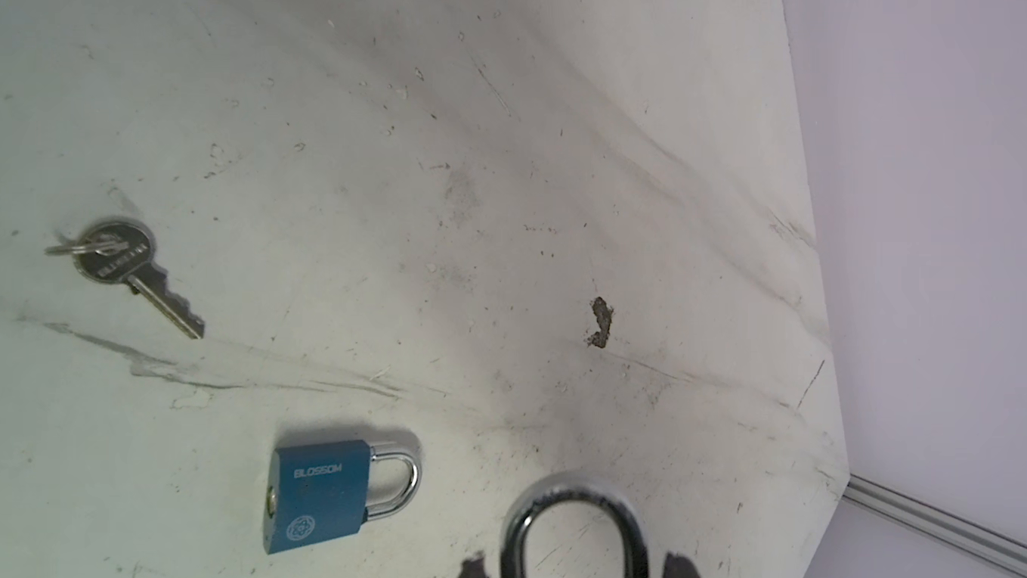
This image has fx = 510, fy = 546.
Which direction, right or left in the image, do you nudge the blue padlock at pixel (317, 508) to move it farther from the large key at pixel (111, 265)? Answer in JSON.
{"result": "right"}
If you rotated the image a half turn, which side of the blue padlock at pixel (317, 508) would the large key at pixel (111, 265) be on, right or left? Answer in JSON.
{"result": "right"}
